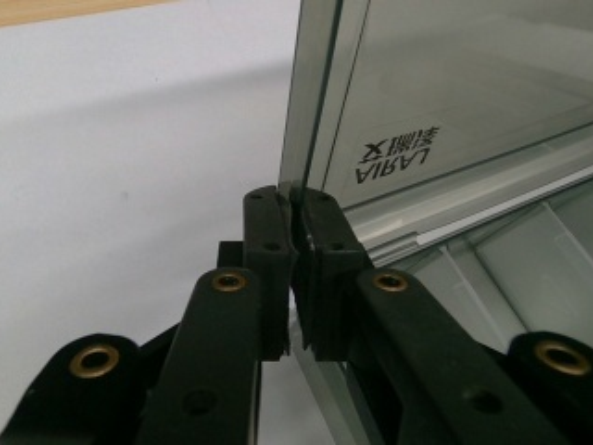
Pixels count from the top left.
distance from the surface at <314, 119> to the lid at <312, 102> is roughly 4 mm
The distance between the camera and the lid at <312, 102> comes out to 91 mm.
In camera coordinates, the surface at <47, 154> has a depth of 160 mm.
